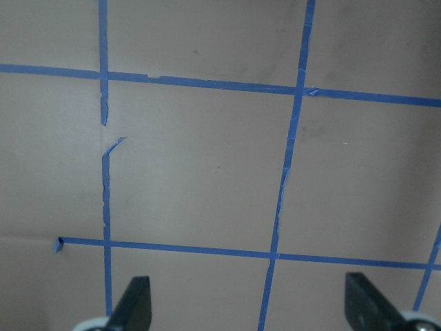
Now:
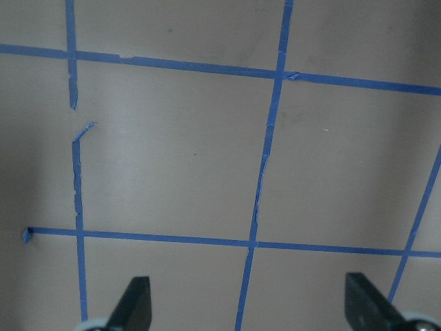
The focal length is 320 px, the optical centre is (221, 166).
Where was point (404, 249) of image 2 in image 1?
[427, 262]
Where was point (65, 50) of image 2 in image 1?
[98, 71]
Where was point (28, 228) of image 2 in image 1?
[59, 238]
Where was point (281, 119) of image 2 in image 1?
[301, 133]
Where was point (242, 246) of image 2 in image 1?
[263, 258]
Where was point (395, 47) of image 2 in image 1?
[413, 62]
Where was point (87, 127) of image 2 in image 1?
[117, 142]
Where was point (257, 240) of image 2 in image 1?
[278, 252]
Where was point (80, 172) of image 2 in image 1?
[109, 185]
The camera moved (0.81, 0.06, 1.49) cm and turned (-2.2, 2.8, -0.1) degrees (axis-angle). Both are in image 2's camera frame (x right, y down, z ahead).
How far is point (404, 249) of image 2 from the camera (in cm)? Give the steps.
Same point in image 1: (427, 262)
Lens distortion: small
With the camera's turn undone = (427, 262) rotated by (2.2, -2.8, 0.1) degrees = (403, 246)
Parallax in y = 246 - 249 = -3 px, too small to triangulate
Estimated depth ≈ 48.0 cm
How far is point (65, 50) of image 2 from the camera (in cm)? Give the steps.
Same point in image 1: (98, 71)
Lens distortion: small
With the camera's turn undone = (98, 71) rotated by (2.2, -2.8, 0.1) degrees = (78, 55)
Parallax in x = 78 - 65 = 13 px
Pixels from centre = 78 - 221 = -143 px
Depth = (focal length · move right - pixels from centre · move ahead) / parallax = (320 · 0.81 - (-143) · 1.49) / 13 = (259.2 - (-213.07)) / 13 = 472.27 / 13 = 36.3 cm
